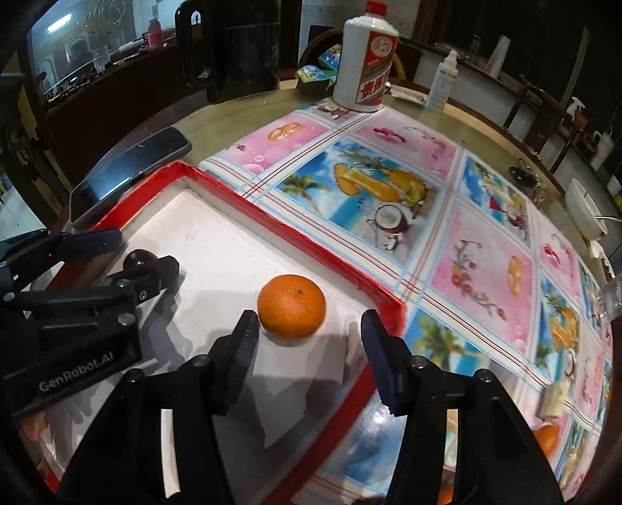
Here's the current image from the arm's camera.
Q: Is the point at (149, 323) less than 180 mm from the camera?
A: yes
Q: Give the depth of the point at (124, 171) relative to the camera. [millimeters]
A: 193 mm
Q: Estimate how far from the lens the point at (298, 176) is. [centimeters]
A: 21.1 cm
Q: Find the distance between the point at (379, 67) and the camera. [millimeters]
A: 240 mm
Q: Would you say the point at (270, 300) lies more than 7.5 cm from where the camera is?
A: yes
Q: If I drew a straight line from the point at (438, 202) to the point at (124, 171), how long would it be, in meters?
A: 0.336 m
